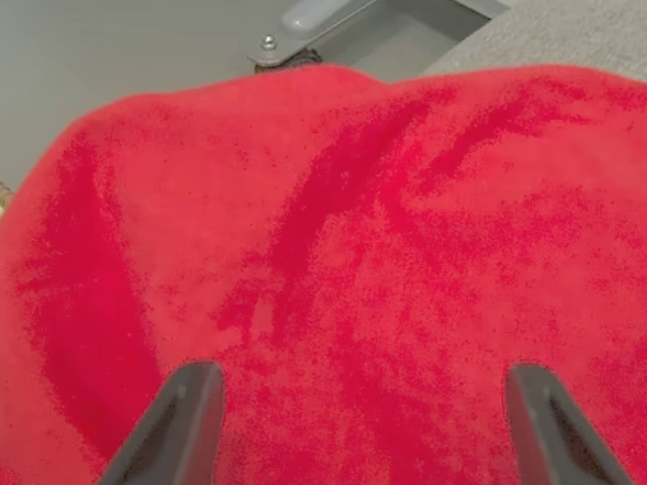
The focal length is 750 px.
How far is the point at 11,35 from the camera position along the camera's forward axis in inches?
38.28

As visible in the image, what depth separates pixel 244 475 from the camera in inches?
5.40

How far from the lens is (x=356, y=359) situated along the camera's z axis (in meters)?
0.148

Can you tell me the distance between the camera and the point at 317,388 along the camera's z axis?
145 millimetres

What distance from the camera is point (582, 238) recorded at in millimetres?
157

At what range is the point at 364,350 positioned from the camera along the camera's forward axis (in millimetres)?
148

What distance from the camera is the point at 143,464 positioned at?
0.282ft

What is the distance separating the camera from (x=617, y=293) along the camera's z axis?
0.491ft

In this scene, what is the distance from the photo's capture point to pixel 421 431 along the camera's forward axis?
0.460 ft
